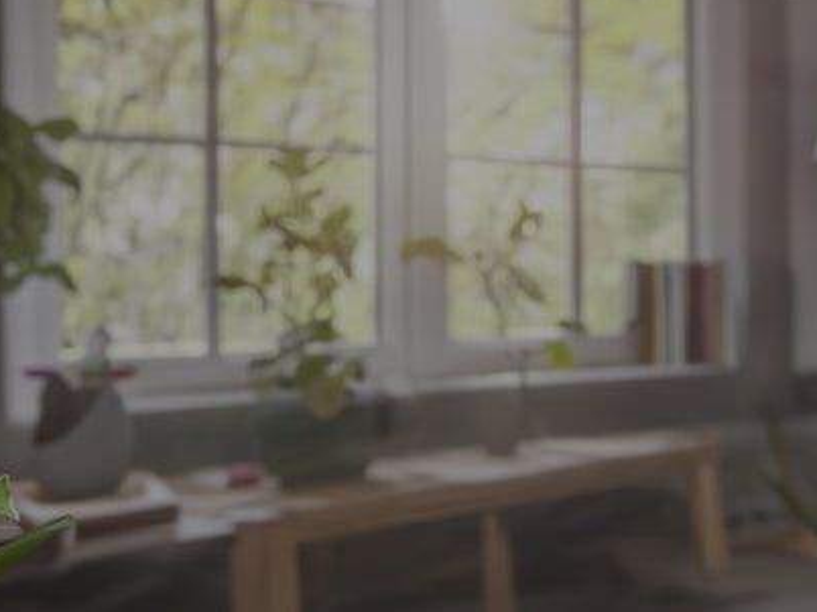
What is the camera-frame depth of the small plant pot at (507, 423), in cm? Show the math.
Edge pixels: (504, 390), (504, 457)
Actual size across the view ≈ 21.1 cm
Size in the image = 457 - 390 = 67 px
Focal length ≈ 1810 px
Depth = focal length · actual size / size in the image = 1810 · 21.1 / 67 = 570.0 cm
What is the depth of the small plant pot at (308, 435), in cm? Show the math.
Edge pixels: (255, 439), (375, 439)
Actual size across the view ≈ 37.4 cm
Size in the image = 375 - 255 = 120 px
Depth = focal length · actual size / size in the image = 1810 · 37.4 / 120 = 564.1 cm
